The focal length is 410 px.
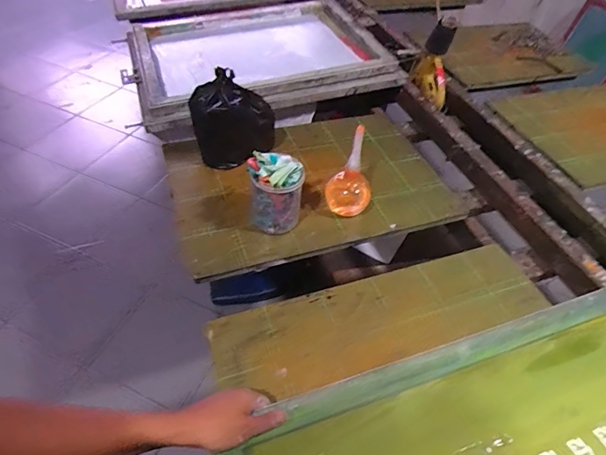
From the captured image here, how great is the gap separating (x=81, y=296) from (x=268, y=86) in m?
1.284

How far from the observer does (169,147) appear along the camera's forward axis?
3.246 feet

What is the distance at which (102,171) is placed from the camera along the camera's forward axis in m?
2.186

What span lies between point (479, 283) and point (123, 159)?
6.480ft

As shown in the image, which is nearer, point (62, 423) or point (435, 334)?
point (62, 423)

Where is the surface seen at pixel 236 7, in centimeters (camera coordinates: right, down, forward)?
(-21.5, -71.4, 132.6)

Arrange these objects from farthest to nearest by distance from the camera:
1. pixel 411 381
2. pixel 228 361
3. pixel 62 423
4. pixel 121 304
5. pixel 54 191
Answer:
pixel 54 191
pixel 121 304
pixel 228 361
pixel 411 381
pixel 62 423

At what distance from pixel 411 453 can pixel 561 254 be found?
1.710ft

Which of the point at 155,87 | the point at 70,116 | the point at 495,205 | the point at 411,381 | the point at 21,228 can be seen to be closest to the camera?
the point at 411,381

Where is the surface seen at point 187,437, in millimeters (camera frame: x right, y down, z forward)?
(-129, 235, 458)

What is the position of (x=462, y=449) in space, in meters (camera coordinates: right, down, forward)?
(0.194, 0.271, 0.498)

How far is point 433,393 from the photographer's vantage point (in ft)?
1.786

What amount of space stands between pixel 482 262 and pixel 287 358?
1.393 feet

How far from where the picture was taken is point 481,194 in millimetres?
920

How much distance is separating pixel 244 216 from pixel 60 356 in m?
1.352

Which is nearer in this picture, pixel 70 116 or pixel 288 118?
pixel 288 118

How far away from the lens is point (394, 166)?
95.6cm

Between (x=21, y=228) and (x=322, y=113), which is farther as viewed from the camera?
(x=21, y=228)

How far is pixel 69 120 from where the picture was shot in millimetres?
2431

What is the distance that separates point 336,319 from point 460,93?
785 mm

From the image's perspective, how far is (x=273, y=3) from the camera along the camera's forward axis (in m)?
1.369

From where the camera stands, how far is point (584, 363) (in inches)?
22.78

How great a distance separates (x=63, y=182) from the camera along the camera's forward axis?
2211 mm
